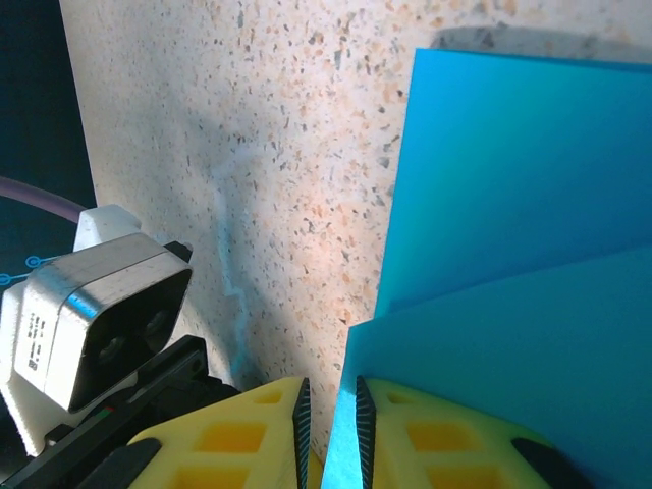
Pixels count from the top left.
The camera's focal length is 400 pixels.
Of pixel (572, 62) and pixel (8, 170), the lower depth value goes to pixel (572, 62).
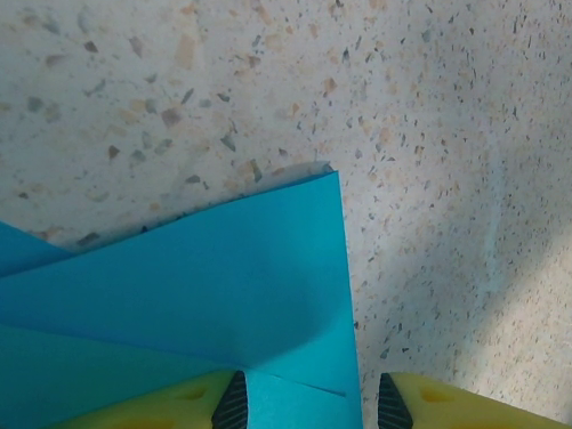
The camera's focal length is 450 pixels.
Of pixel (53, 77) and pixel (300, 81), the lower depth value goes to pixel (53, 77).
